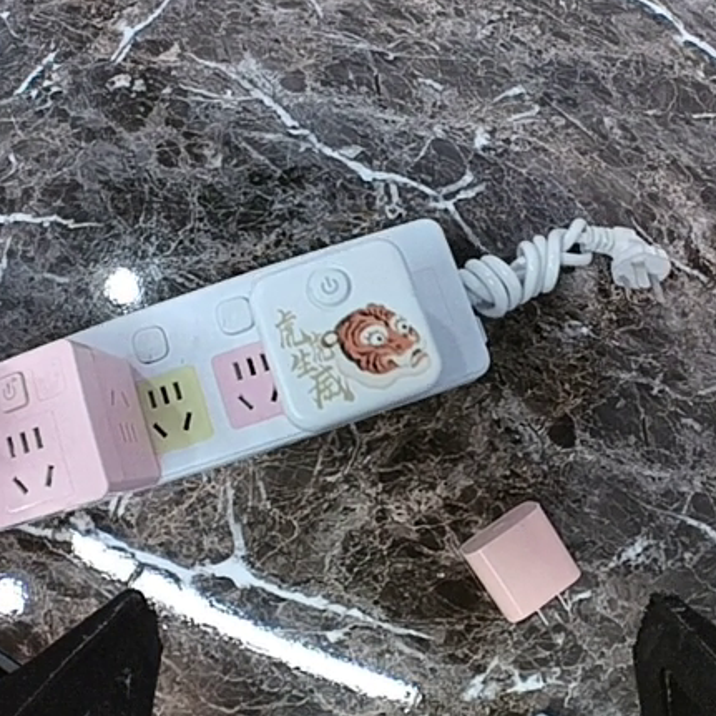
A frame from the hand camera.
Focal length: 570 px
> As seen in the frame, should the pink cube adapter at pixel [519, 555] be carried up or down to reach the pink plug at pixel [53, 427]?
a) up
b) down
a
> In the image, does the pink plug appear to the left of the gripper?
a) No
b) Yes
b
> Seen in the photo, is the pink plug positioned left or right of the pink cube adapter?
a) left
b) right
a
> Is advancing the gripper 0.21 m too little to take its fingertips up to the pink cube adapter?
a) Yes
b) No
b
